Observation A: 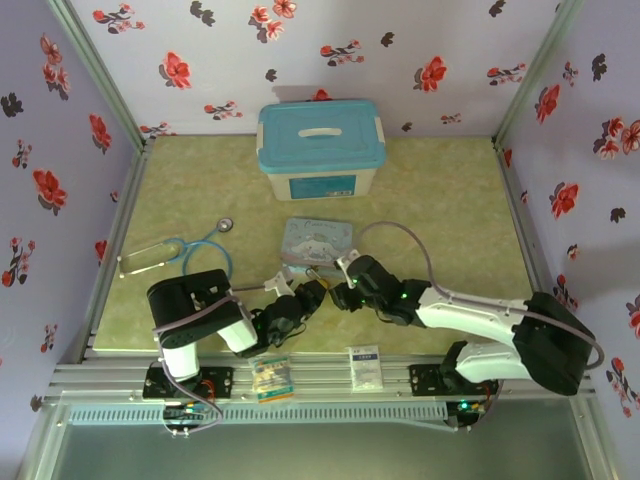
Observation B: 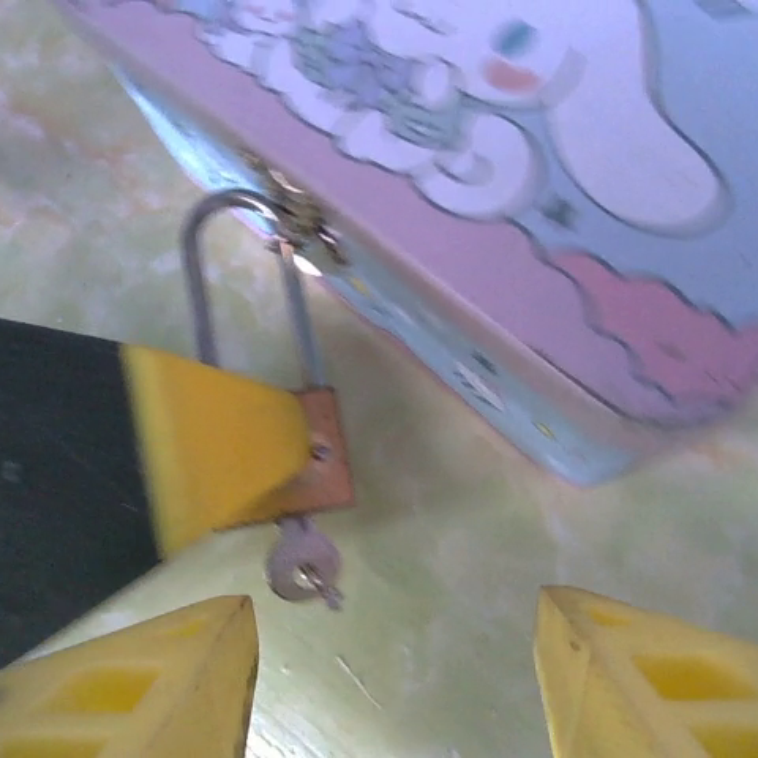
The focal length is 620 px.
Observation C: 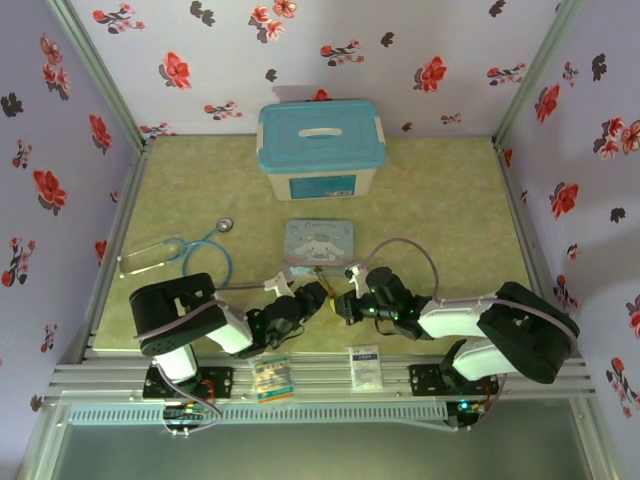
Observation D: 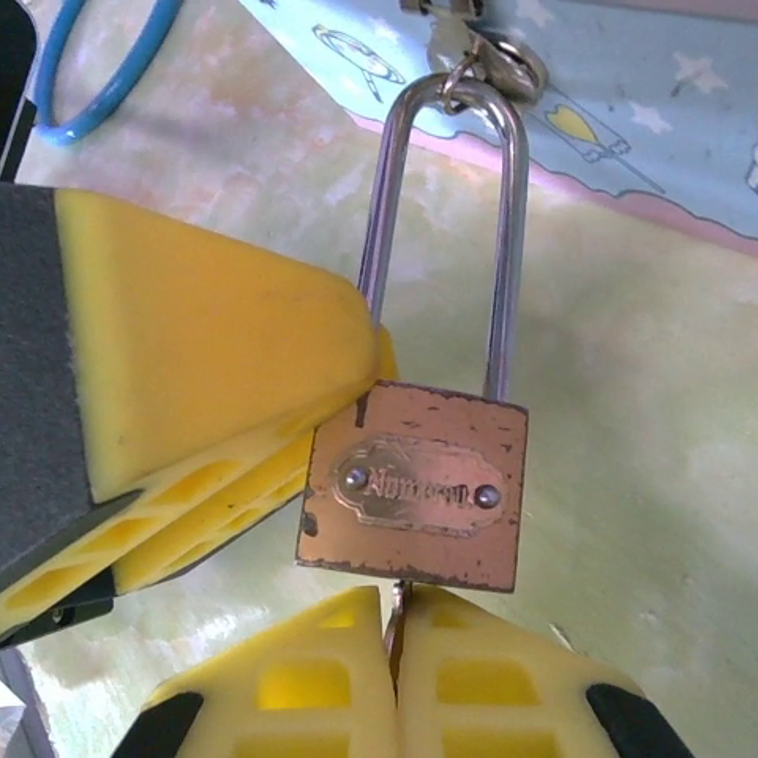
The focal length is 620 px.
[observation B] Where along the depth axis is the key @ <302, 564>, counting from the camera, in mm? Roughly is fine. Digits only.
134
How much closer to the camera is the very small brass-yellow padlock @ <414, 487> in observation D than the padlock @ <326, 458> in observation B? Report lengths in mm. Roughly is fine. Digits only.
50
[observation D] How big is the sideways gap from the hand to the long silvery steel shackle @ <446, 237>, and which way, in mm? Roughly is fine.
right: 13
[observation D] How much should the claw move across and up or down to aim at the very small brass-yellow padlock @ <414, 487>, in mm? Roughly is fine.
right: 2 / up: 25
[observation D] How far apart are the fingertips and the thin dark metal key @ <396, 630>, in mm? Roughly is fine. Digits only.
16
